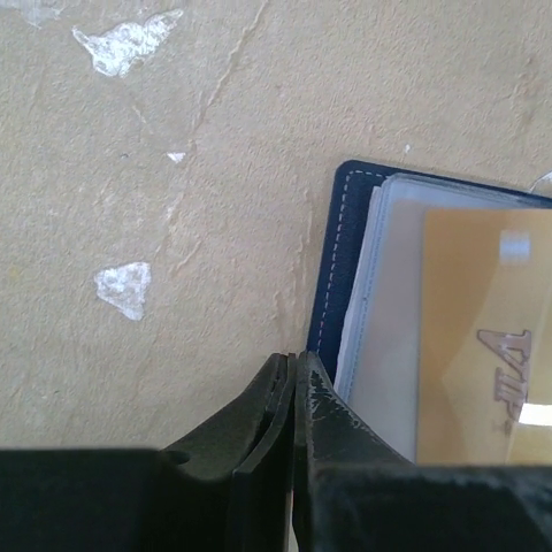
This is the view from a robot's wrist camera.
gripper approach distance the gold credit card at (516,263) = 0.020 m
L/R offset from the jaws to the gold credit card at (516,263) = right by 0.065 m
